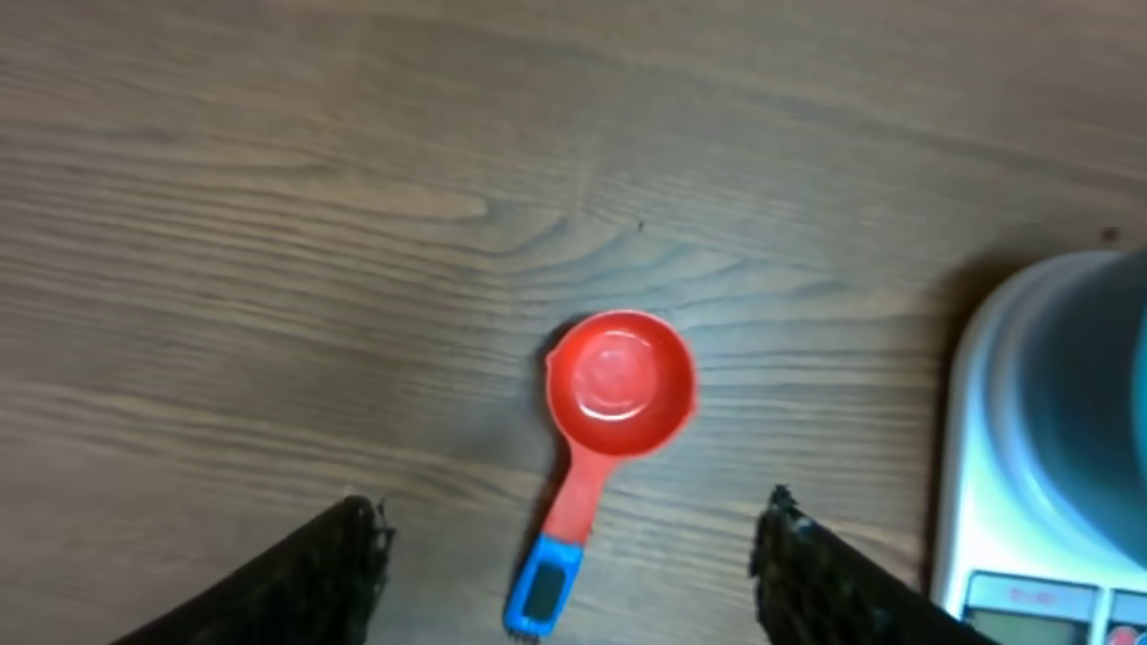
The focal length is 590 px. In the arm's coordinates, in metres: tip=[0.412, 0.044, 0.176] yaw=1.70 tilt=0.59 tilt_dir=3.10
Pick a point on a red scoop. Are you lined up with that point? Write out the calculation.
Red scoop: at (617, 387)
Where the gripper would land: (530, 443)
Error right in the picture ≈ 0.039 m
Error up in the picture ≈ 0.026 m
Picture right, in the arm's axes = (cos(yaw), sin(yaw)) = (cos(1.70), sin(1.70)) = (-0.129, 0.992)
Picture up, in the arm's axes = (-sin(yaw), cos(yaw)) = (-0.992, -0.129)
Move = error right × picture right + error up × picture up = 0.039 × (-0.129, 0.992) + 0.026 × (-0.992, -0.129) = (-0.031, 0.035) m
New position = tip + move = (0.412, 0.044) + (-0.031, 0.035) = (0.381, 0.079) m
Length of the move = √((-0.031)² + 0.035²) = 0.047 m
Lined up (within 0.02 m)? 0.047 ≥ 0.02, so no
